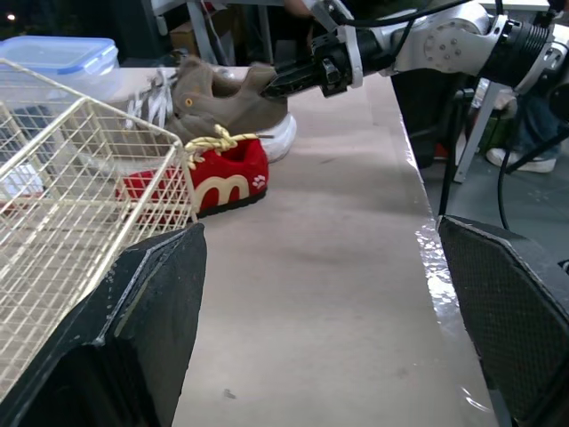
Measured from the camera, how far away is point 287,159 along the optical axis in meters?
0.440

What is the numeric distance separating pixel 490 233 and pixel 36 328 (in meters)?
0.317

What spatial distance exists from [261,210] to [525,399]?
0.318 m

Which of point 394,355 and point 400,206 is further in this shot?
point 400,206

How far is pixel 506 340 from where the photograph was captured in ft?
0.234

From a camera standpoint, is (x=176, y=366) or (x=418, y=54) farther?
(x=418, y=54)

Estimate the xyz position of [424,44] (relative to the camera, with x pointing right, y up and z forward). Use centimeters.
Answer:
(13.5, 16.6, 34.4)

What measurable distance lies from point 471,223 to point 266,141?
35.3 centimetres

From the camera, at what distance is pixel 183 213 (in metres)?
0.350

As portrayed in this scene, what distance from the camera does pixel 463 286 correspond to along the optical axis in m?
0.089

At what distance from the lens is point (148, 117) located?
405 millimetres

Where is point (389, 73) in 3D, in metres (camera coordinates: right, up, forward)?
(0.113, 0.155, 0.388)

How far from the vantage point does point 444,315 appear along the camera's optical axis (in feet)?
0.893

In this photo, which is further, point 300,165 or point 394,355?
point 300,165

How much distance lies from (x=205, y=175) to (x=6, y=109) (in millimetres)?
174

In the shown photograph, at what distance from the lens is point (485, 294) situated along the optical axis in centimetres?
7.8

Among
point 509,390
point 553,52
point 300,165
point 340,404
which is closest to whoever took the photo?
point 509,390

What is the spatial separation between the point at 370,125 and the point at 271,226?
9.27 inches

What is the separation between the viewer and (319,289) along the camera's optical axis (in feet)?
0.964

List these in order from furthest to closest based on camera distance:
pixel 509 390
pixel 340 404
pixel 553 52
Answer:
pixel 553 52 > pixel 340 404 > pixel 509 390

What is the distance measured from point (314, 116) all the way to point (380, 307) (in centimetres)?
32.6

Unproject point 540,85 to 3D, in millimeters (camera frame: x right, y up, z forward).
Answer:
(239, 120, 329)

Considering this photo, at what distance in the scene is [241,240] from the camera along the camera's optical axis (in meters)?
0.341
